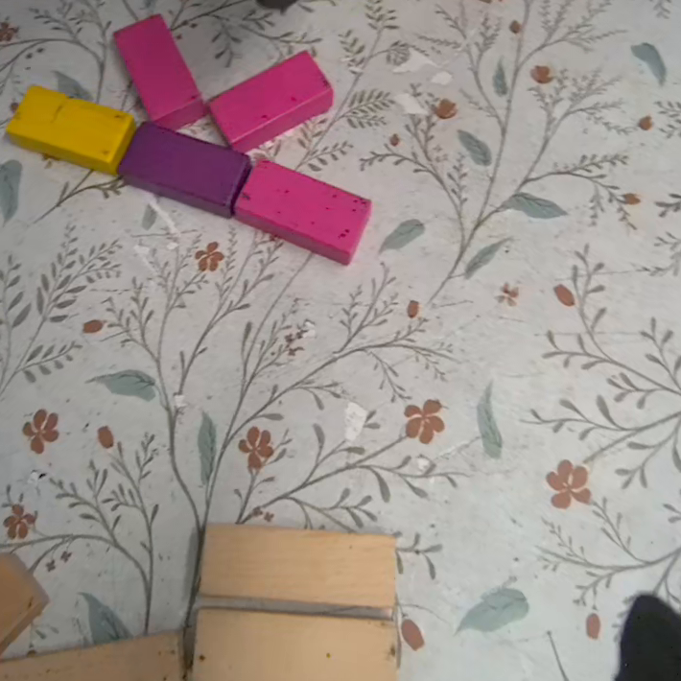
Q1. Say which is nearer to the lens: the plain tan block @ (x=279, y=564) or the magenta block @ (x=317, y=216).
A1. the plain tan block

